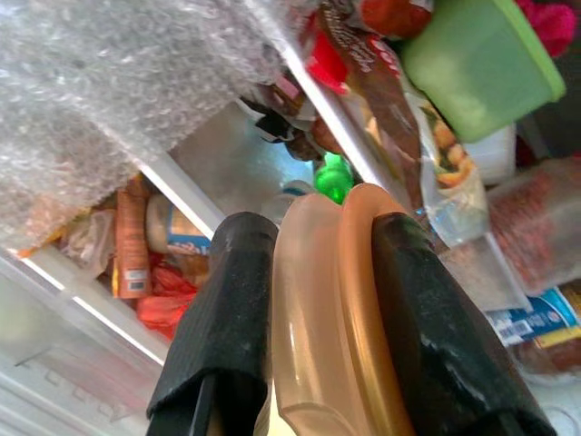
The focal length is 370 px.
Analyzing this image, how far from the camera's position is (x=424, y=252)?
0.07 meters

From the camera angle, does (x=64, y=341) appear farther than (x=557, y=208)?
Yes

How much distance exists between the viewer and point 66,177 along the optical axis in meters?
0.24

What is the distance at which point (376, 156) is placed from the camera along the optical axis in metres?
0.25

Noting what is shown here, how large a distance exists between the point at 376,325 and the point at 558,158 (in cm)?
33.3

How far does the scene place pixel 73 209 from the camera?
0.906ft

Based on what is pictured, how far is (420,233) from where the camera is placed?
0.08m

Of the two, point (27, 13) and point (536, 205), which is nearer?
point (27, 13)

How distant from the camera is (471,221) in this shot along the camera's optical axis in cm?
28.2

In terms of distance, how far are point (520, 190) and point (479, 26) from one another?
0.463 feet

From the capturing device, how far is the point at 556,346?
0.39m

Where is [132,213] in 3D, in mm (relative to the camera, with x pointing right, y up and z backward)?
(-215, 9, -490)

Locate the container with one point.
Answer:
[336,309]

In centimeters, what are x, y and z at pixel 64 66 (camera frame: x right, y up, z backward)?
(-10.8, 7.3, -17.3)

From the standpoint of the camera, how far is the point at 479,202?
0.912 feet

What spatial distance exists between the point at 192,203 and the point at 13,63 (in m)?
0.17

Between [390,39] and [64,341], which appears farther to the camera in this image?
[64,341]

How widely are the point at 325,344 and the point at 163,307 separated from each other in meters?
0.48
